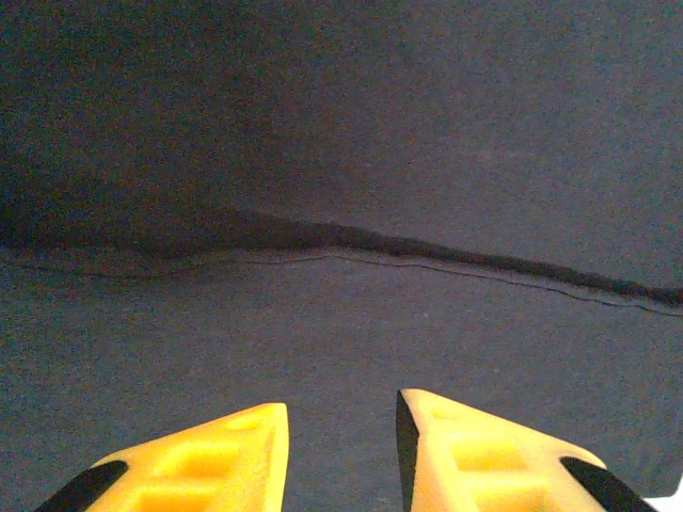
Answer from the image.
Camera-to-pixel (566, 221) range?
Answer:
170 millimetres
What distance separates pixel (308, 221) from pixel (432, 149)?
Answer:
45 millimetres
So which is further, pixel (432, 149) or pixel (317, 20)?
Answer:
Pixel (432, 149)
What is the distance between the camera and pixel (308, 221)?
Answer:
126 millimetres
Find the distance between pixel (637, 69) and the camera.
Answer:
151 millimetres
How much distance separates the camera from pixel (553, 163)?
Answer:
154 millimetres
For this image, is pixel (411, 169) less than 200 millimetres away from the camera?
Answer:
Yep
